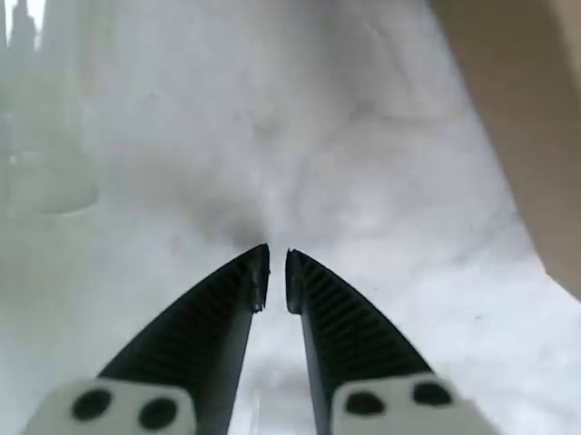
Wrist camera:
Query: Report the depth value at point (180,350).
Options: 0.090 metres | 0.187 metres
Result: 0.090 metres
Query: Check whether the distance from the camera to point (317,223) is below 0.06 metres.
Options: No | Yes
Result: No
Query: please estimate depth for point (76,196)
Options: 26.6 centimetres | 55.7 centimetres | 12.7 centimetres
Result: 12.7 centimetres
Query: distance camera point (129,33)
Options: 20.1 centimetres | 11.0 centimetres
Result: 11.0 centimetres
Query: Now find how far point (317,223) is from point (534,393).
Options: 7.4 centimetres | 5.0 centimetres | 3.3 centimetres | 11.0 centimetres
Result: 11.0 centimetres
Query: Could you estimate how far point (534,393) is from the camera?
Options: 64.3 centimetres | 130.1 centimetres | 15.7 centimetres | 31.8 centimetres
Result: 15.7 centimetres
